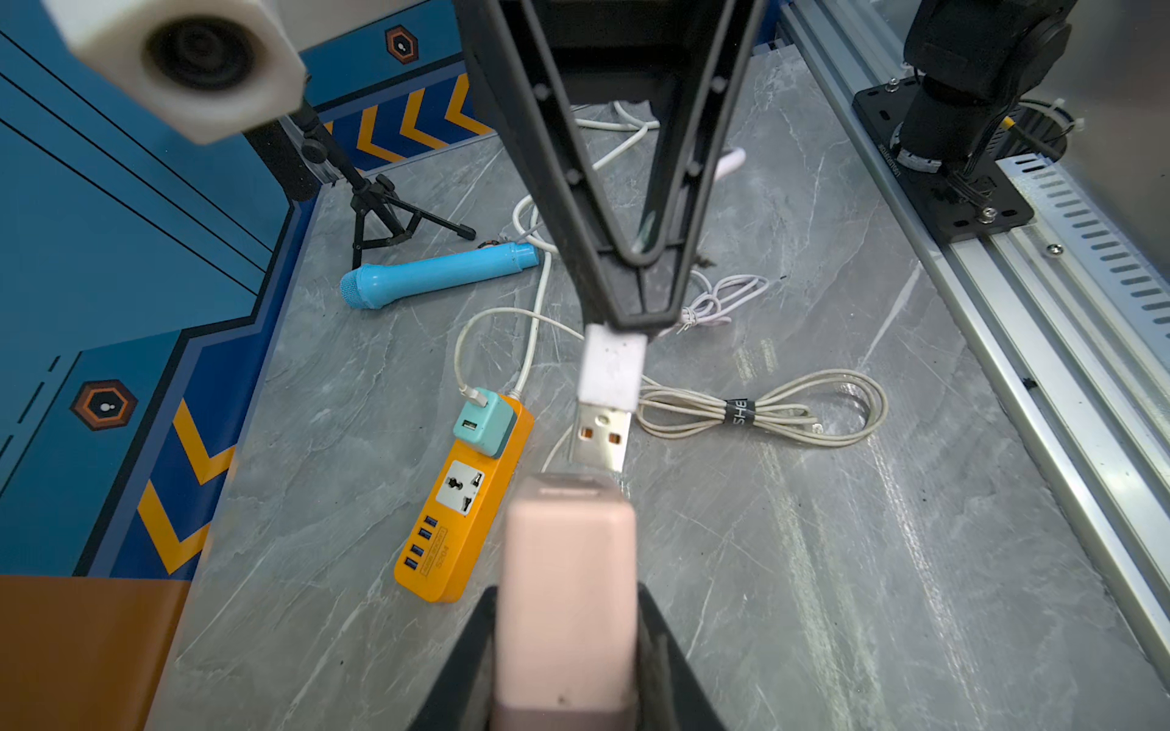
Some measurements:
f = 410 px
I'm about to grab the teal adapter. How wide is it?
around 1.7 in

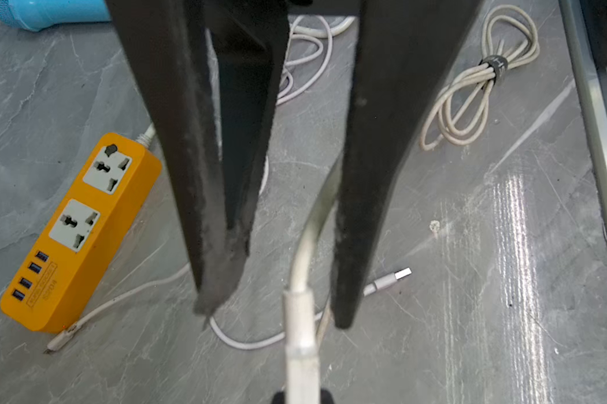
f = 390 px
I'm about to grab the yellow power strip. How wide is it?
around 2.2 in

